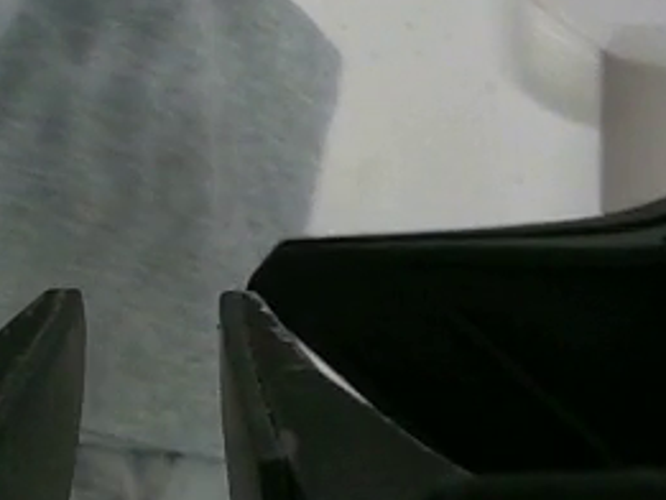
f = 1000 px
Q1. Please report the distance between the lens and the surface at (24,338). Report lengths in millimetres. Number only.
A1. 116

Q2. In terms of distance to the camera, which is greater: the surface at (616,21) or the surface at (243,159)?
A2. surface at (616,21)

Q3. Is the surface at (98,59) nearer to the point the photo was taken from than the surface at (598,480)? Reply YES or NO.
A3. NO

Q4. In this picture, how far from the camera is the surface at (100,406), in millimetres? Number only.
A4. 246

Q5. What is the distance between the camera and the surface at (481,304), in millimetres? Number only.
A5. 195

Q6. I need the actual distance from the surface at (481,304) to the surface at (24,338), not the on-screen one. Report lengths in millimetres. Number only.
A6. 102

